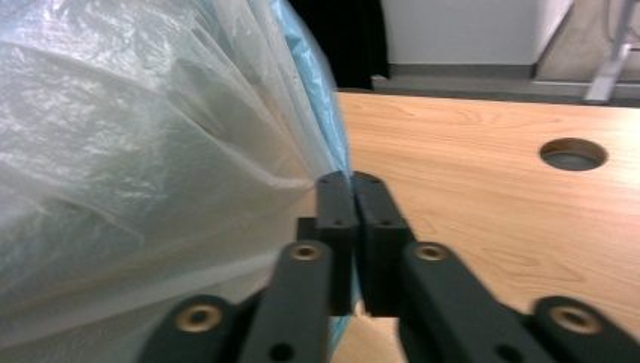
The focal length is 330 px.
Operator: Is it the case that the spot at pixel (513,188) lies farther from the camera than the spot at pixel (372,103)?
Robot: Nope
Operator: is the spot at pixel (509,273) closer than 0.098 metres to the camera
Robot: Nope
Operator: Distance from camera to the spot at pixel (390,50) minus distance to the spot at pixel (633,250): what is it (m)? Answer in a sentence.
Robot: The difference in camera distance, the spot at pixel (390,50) minus the spot at pixel (633,250), is 1.636 metres.
Operator: How far does the spot at pixel (421,310) lie from the point of view of this shot (m)? Answer in a sentence.
Robot: The image puts the spot at pixel (421,310) at a depth of 0.060 metres.
Operator: what is distance of the spot at pixel (286,316) to the camera
Give it in m. Answer in a sentence.
Robot: The spot at pixel (286,316) sits 0.054 metres from the camera.
Operator: How far would I have to move to get from the spot at pixel (390,50) to the spot at pixel (372,103) in a straight line (m)? Answer in a sentence.
Robot: The actual distance between the spot at pixel (390,50) and the spot at pixel (372,103) is close to 1.547 metres.
